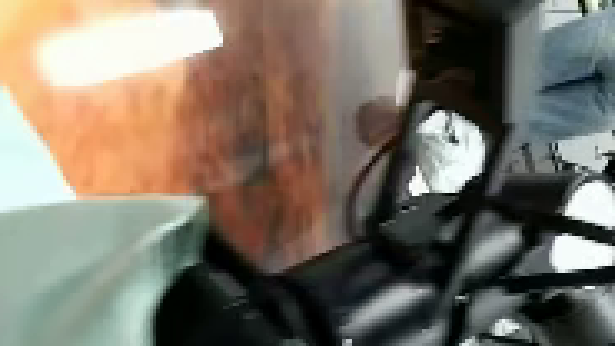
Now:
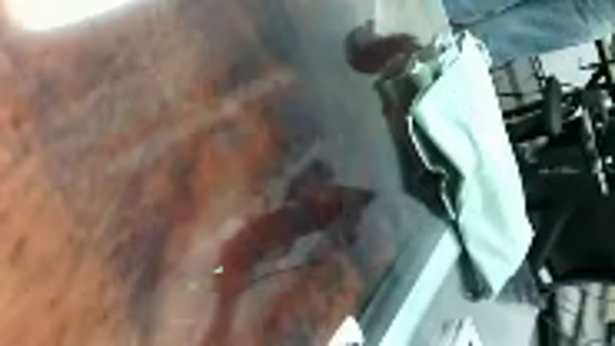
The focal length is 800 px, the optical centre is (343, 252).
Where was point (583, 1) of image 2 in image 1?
[603, 94]
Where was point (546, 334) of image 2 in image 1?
out of view
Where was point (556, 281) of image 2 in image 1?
out of view
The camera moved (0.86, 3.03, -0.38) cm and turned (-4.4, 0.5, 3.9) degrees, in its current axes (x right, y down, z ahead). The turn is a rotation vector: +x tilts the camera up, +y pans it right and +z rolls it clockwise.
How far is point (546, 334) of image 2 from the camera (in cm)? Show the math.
In image 1: out of view, so can't triangulate
Depth by eye ≈ 368.9 cm
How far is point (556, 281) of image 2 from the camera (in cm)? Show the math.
In image 1: out of view, so can't triangulate
Depth by eye ≈ 222.7 cm
